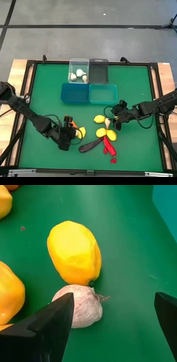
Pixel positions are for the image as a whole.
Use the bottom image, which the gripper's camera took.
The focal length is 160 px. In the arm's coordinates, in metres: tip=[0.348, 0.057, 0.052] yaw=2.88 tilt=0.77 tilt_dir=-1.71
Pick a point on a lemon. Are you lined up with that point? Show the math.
Lemon: pixel (75, 251)
Where the gripper would land if lowered vertically: (115, 315)
Error right in the image: about -0.035 m
Error up in the image: about 0.052 m
Image right, in the arm's axes = (cos(yaw), sin(yaw)) = (cos(2.88), sin(2.88)) = (-0.966, 0.259)
Image up, in the arm's axes = (-sin(yaw), cos(yaw)) = (-0.259, -0.966)
Move = error right * image right + error up * image up = -0.035 * (-0.966, 0.259) + 0.052 * (-0.259, -0.966) = (0.020, -0.059) m
Target = tip + move = (0.348, 0.057) + (0.020, -0.059) = (0.368, -0.002) m
Distance to move = sqrt(0.020^2 + (-0.059)^2) = 0.062 m
Lined up (within 0.02 m)? 0.062 >= 0.02, so no
